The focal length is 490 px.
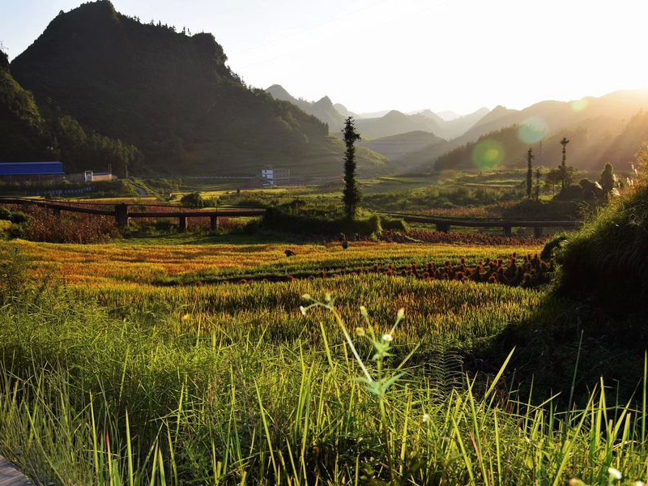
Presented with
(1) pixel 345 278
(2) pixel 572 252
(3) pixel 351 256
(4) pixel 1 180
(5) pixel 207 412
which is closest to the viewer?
(5) pixel 207 412

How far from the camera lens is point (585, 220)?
8.31 m

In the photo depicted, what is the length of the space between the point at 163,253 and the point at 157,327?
1010 centimetres

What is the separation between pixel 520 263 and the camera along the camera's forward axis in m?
10.6

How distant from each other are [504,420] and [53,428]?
8.28 feet

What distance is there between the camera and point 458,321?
5717 mm

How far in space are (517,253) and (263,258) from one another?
6.75 metres

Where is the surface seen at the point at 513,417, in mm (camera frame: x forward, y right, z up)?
(3058, 1198, -1101)

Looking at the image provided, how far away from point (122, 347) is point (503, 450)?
2746 mm

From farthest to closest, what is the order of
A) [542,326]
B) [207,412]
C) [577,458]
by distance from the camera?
[542,326]
[207,412]
[577,458]

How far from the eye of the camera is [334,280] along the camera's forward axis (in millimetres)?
8577

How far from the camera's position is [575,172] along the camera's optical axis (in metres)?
40.8

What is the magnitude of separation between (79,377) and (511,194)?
136 ft

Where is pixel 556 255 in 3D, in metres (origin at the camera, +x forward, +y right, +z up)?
(7.27, 3.49, -0.19)

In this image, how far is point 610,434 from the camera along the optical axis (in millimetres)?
1823

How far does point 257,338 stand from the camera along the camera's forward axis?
4.97 metres

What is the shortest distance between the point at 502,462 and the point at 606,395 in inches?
95.7

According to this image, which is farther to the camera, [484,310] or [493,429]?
[484,310]

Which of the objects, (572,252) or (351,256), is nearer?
(572,252)

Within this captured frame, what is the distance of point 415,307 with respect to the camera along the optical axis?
658 cm

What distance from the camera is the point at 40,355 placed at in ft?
12.6

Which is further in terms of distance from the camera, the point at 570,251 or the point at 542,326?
the point at 570,251

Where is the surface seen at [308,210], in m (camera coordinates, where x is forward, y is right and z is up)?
(21.65, -0.70, 1.46)
